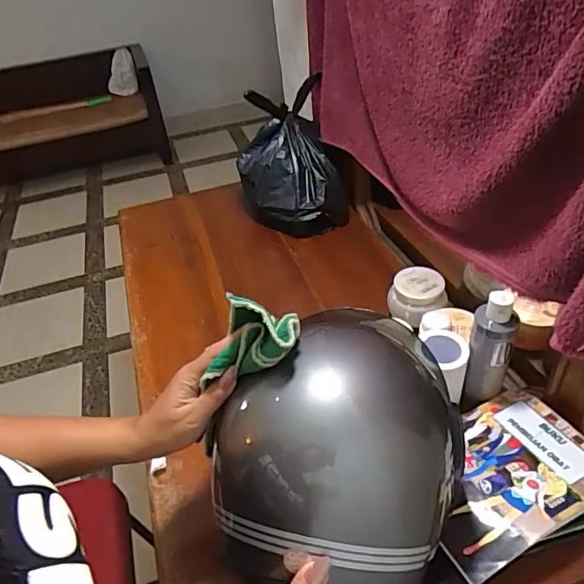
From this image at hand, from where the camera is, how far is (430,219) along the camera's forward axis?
2.369 feet

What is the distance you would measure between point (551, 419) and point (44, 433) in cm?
55.4

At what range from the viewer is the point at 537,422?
0.585 meters

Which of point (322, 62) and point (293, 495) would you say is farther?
point (322, 62)

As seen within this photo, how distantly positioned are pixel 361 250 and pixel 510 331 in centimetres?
43.9

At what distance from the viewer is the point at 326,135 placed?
986mm

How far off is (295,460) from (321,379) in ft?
0.237

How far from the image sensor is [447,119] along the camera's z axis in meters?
0.621

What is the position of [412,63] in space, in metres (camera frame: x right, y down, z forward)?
(0.162, -0.307, 0.663)

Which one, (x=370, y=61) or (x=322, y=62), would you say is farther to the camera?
(x=322, y=62)

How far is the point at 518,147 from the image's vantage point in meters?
0.492

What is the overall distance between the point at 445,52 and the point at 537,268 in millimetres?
282

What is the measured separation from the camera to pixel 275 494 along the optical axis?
0.421 meters

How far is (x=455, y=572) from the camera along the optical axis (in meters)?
0.480

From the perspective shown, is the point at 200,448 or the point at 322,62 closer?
the point at 200,448

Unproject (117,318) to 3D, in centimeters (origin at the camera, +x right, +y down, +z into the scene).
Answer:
(-81.1, 12.2, 229.5)

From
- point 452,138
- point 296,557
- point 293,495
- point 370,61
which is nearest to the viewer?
point 296,557

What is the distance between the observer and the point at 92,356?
2.004 metres

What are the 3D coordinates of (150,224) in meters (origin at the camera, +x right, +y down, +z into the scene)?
(-0.315, -0.151, 1.104)

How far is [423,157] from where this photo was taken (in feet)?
2.317

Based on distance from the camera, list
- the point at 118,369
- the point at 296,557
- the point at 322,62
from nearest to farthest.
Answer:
the point at 296,557 < the point at 322,62 < the point at 118,369

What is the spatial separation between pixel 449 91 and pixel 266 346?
15.76 inches

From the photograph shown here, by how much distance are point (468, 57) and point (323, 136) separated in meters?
0.456
